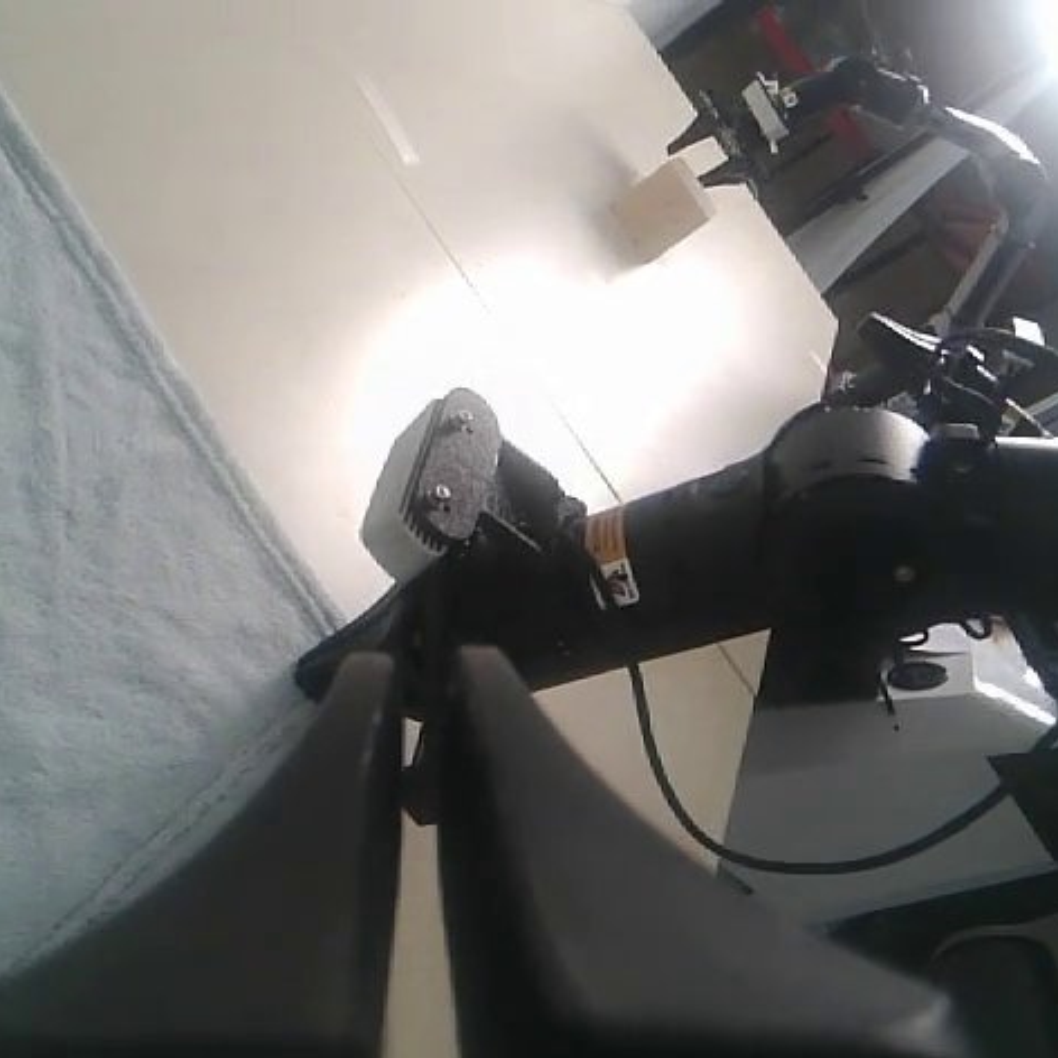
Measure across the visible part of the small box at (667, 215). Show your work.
Real span ≈ 8.0 cm
Edge pixels: (641, 179), (684, 239)
Span in the image = √((684 - 641)² + (239 - 179)²) = 74 px
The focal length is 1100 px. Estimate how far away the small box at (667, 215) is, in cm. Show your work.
Depth = focal length × real span / span in the image = 1100 × 8.0 / 74 = 118.9 cm
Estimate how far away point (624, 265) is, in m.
1.113
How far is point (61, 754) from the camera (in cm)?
36.7
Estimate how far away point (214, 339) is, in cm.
54.6
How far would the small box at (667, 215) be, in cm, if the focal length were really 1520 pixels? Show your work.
Depth = focal length × real span / span in the image = 1520 × 8.0 / 74 = 164.3 cm
